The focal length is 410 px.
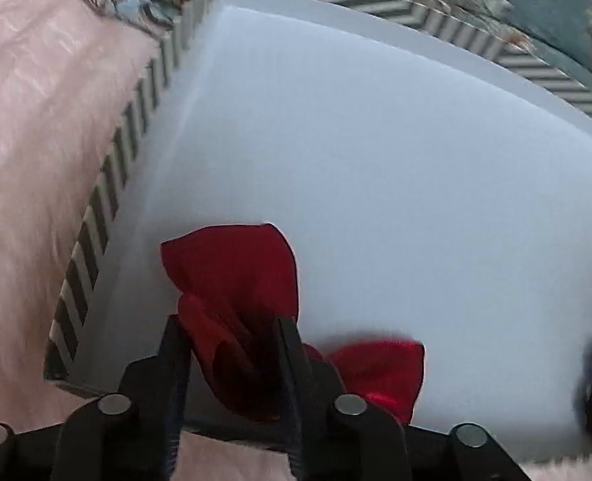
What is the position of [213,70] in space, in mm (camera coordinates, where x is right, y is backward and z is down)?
(-39, -189, -86)

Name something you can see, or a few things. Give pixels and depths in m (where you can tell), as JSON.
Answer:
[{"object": "red fabric bow", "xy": [233, 290], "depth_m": 0.129}, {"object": "open box", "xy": [141, 111]}]

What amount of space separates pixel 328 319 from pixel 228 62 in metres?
0.135

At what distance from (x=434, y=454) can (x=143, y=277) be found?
0.378 feet

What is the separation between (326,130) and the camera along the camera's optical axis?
187 millimetres

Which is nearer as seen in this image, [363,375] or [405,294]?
[363,375]

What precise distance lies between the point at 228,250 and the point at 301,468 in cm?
8.4

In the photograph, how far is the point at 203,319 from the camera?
111 millimetres

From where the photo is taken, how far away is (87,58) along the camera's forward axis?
0.620ft

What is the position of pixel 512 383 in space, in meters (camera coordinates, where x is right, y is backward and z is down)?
(0.102, -0.159, 0.064)

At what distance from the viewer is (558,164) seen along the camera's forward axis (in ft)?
0.729

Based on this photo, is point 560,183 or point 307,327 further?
point 560,183

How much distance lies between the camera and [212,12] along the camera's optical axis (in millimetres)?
198

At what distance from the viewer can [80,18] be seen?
20.2 centimetres

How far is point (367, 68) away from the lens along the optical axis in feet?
0.687

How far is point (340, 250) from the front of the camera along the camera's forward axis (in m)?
0.165

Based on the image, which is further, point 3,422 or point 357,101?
point 357,101

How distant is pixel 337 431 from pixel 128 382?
4.7 cm
